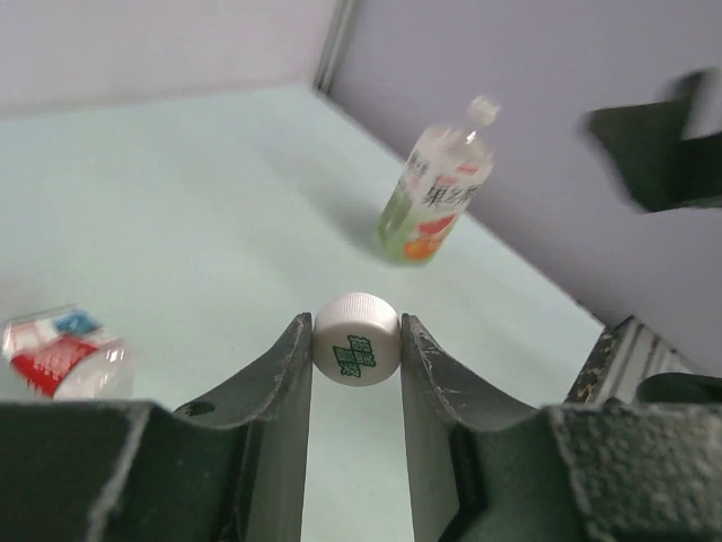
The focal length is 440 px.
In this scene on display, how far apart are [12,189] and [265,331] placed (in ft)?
1.006

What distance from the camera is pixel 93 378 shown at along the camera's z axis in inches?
12.81

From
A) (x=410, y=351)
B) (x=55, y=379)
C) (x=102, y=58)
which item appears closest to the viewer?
(x=410, y=351)

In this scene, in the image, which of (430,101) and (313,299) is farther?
(430,101)

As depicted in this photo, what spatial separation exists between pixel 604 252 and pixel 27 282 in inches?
29.67

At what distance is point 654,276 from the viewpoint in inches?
26.31

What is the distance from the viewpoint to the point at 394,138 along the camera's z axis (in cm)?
86.1

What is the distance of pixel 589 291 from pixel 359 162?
0.444 metres

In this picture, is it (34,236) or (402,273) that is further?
(402,273)

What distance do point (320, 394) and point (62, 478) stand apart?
0.183ft

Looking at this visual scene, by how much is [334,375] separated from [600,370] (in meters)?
0.634

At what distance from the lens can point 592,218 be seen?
0.691 meters

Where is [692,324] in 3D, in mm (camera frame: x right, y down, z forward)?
(497, 76, 662)

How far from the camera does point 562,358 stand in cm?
59.0

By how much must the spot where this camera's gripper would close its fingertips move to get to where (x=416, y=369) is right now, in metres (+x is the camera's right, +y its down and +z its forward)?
(0.013, 0.003, -0.052)

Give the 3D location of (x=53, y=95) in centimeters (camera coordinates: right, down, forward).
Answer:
(-39.8, -22.8, 55.7)

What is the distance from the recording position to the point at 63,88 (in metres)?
0.561

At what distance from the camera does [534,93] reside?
0.676m

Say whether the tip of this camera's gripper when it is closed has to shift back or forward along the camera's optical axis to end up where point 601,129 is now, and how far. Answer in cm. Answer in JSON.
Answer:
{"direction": "forward", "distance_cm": 10.4}

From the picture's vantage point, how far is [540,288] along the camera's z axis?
68.0 cm

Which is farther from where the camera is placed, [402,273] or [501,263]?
[501,263]

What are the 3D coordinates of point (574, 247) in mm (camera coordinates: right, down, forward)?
(347, -44, 725)

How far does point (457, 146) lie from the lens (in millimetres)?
487

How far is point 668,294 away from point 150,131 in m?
0.793

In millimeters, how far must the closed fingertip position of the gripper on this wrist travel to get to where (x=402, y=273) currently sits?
441

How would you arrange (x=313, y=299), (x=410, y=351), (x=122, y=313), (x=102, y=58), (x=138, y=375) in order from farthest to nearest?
1. (x=102, y=58)
2. (x=313, y=299)
3. (x=122, y=313)
4. (x=138, y=375)
5. (x=410, y=351)

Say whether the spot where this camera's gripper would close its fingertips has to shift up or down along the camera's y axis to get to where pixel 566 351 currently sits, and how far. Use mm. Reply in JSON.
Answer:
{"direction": "down", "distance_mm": 88}
